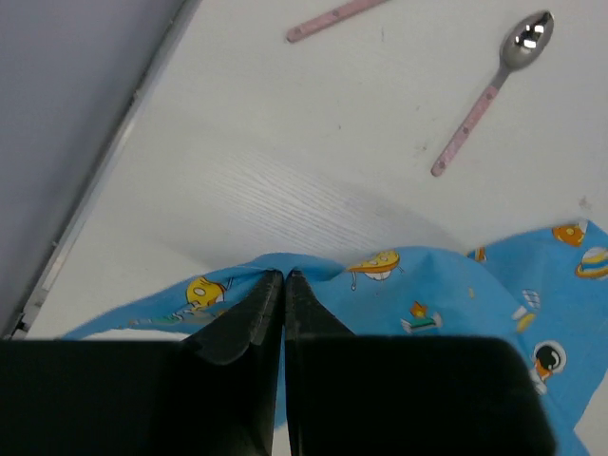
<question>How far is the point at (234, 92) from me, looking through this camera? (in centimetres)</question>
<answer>39 centimetres</answer>
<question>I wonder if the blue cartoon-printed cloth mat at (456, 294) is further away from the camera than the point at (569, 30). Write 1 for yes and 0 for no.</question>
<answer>0</answer>
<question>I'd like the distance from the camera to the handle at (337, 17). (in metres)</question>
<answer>0.40 metres</answer>
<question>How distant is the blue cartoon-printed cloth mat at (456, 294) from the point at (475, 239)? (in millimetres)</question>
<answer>80 millimetres</answer>
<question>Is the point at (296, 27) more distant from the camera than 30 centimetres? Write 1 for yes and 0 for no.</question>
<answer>1</answer>
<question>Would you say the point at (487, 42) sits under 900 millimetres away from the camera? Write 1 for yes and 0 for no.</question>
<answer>1</answer>
